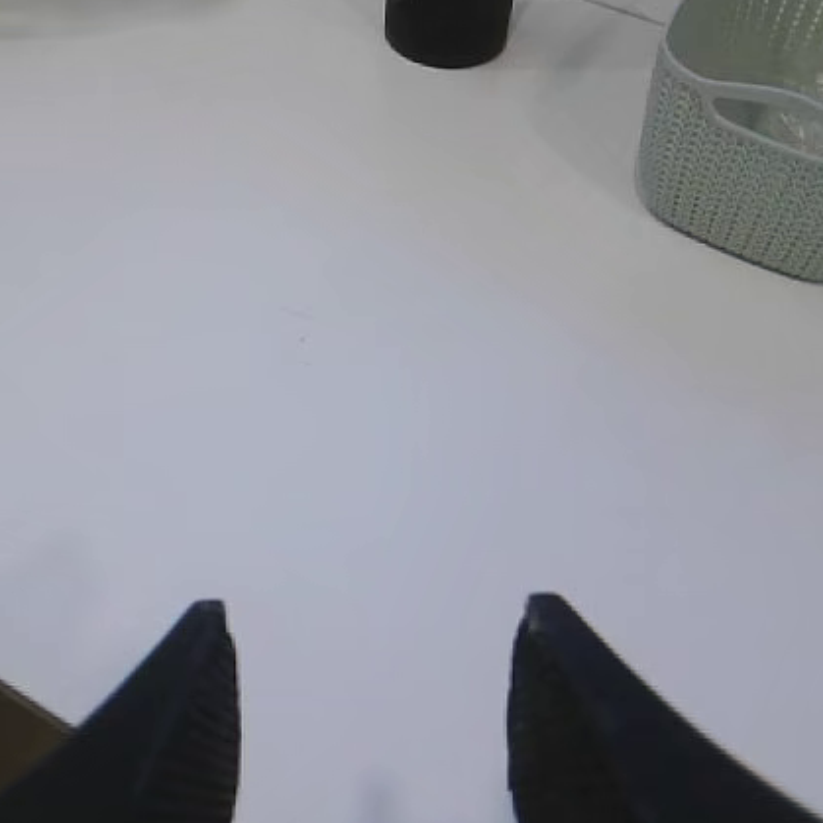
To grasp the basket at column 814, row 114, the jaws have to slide right.
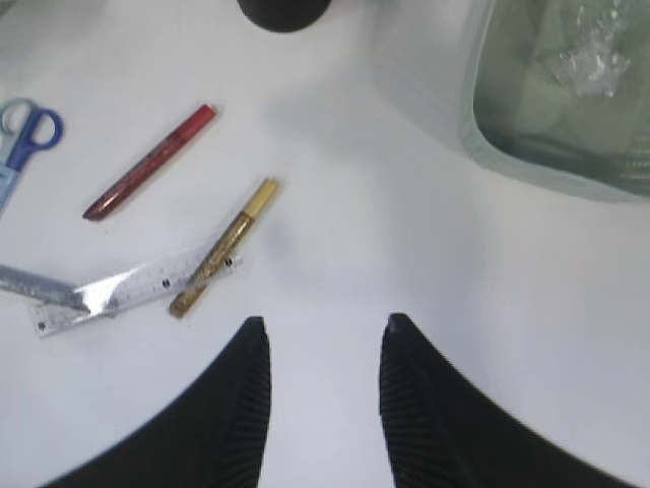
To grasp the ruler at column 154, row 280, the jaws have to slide left.
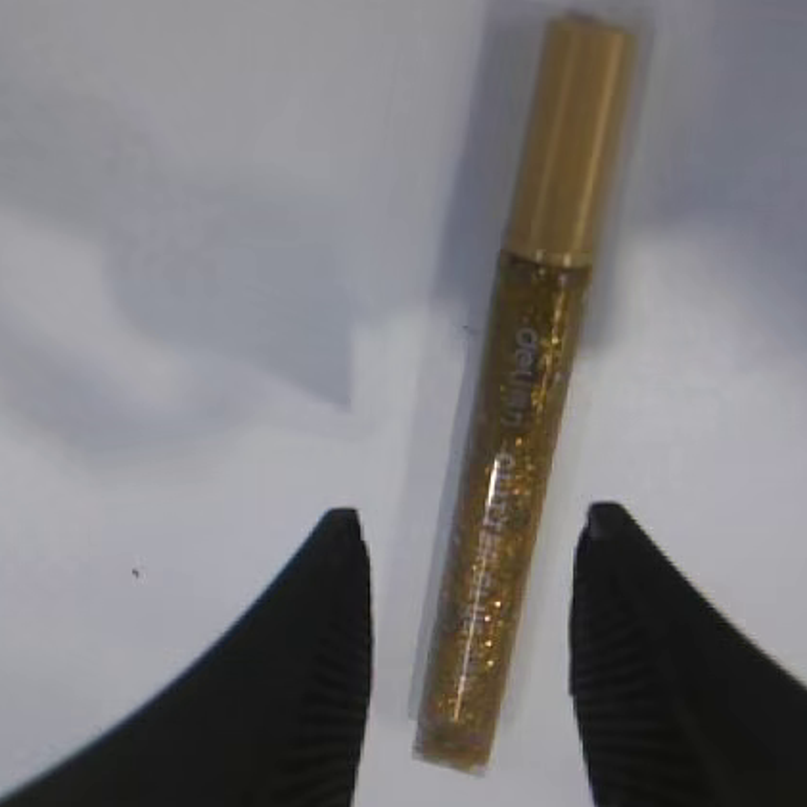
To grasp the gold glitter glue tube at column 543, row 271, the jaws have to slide right.
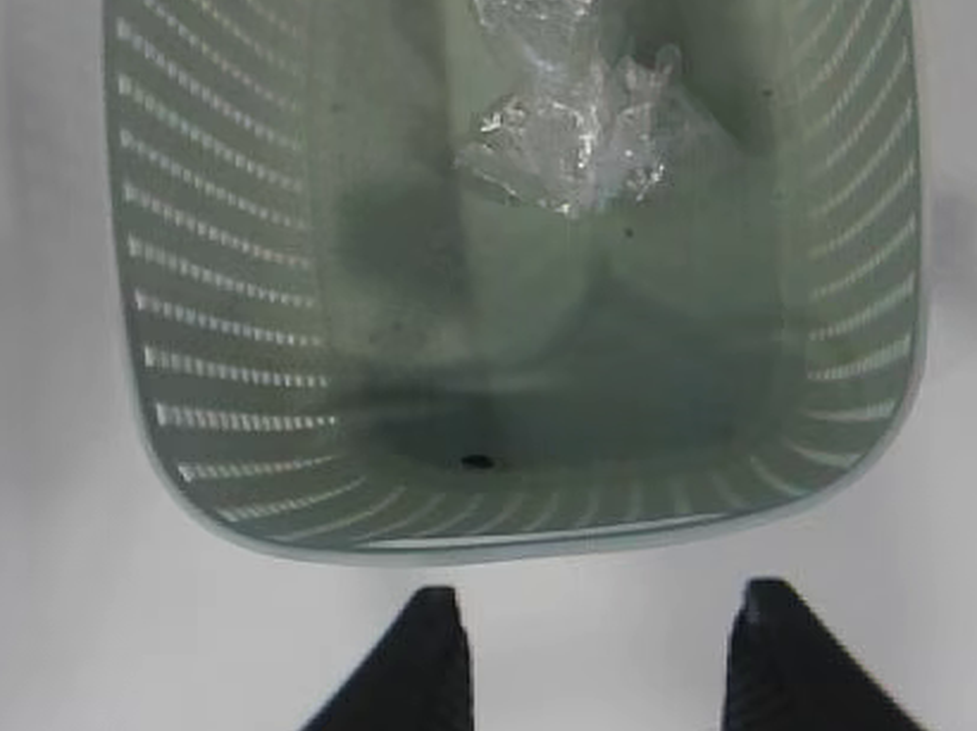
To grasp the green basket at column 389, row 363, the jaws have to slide left.
